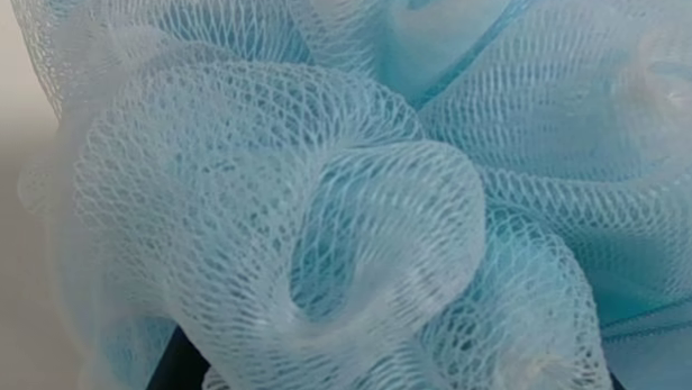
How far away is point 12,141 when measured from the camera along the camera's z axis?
0.851 ft

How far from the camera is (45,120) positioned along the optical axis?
0.878 ft

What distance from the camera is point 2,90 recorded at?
0.871 ft

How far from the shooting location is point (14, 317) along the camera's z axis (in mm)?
238

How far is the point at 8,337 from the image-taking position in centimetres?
23.5
